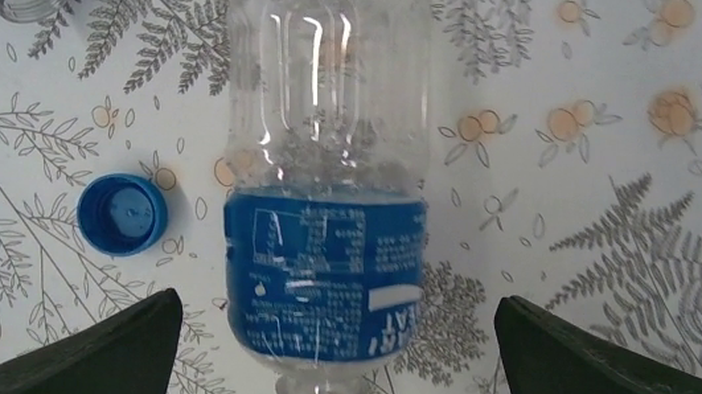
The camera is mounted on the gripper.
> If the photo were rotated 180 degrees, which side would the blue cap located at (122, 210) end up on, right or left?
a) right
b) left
a
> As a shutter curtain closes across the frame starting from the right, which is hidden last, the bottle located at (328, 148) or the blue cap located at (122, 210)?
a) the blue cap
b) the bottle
a
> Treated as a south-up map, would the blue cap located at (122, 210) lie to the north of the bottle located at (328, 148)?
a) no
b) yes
b
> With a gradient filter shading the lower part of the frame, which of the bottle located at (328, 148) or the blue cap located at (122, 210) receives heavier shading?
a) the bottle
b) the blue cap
b
